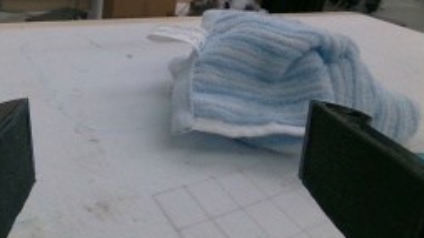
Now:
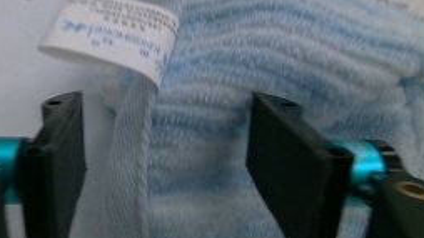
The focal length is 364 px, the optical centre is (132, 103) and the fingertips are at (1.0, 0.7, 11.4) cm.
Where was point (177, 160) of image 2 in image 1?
[206, 77]
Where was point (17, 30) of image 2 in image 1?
[124, 67]
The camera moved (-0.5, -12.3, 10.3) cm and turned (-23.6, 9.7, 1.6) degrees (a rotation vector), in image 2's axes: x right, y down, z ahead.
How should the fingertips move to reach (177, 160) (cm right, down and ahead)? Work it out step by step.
Same point in image 1: (206, 77)
Lens distortion: small
With the camera's turn undone = (206, 77) rotated by (23.6, -9.7, -1.6) degrees = (145, -87)
Disparity in y = -87 − 160 = -247 px
Pixels from centre = -87 − 103 = -190 px
Depth = (focal length × move down − pixels from centre × move ahead) / disparity = (364 × (-12.3) − (-190) × 10.3) / (-247) = (-4477.2 − (-1957)) / (-247) = -2520.2 / (-247) = 10.2 cm
Right of the camera = (x − centre x) × depth / focal length = (177 − 132) × 10.2 / 364 = 1.3 cm
Down from the camera = (y − centre y) × depth / focal length = (160 − 103) × 10.2 / 364 = 1.6 cm
From the fingertips = (right, down, depth) − fingertips = (1.3, 1.6, 10.2) − (1.0, 0.7, 11.4) = (0.3, 0.9, -1.2) cm
If I closed now, would that point be between the fingertips? yes
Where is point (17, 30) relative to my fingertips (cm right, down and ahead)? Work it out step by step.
Same point in image 1: (124, 67)
Lens distortion: small
With the camera's turn undone = (124, 67) rotated by (23.6, -9.7, -1.6) degrees = (51, -103)
Disparity in y = -103 − 30 = -133 px
Pixels from centre = -103 − 103 = -206 px
Depth = (focal length × move down − pixels from centre × move ahead) / disparity = (364 × (-12.3) − (-206) × 10.3) / (-133) = (-4477.2 − (-2121.8)) / (-133) = -2355.4 / (-133) = 17.7 cm
Right of the camera = (x − centre x) × depth / focal length = (17 − 132) × 17.7 / 364 = -5.6 cm
Down from the camera = (y − centre y) × depth / focal length = (30 − 103) × 17.7 / 364 = -3.5 cm
From the fingertips = (right, down, depth) − fingertips = (-5.6, -3.5, 17.7) − (1.0, 0.7, 11.4) = (-6.6, -4.2, 6.3) cm
If I closed now, would that point be between the fingertips? no
